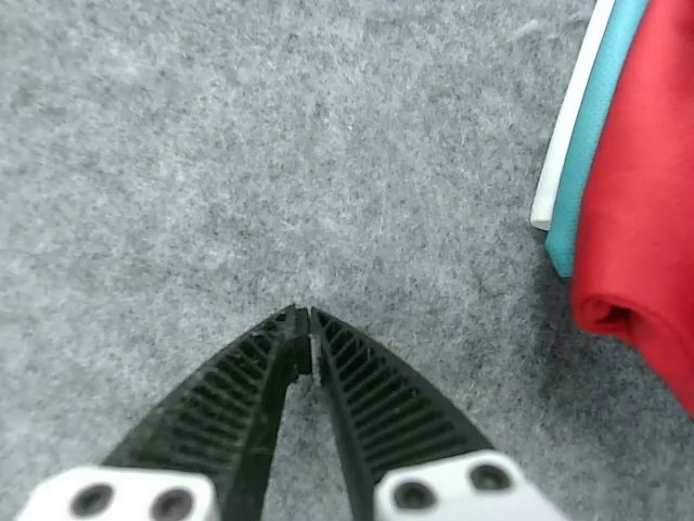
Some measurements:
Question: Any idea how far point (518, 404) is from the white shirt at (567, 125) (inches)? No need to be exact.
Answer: 3

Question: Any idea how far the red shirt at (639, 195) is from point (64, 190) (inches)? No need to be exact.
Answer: 6

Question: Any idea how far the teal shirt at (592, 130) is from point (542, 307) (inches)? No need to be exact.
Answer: 2

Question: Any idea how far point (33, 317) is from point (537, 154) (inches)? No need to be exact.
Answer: 6

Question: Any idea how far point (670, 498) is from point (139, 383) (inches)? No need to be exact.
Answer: 7

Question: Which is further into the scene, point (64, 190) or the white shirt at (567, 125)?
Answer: white shirt at (567, 125)

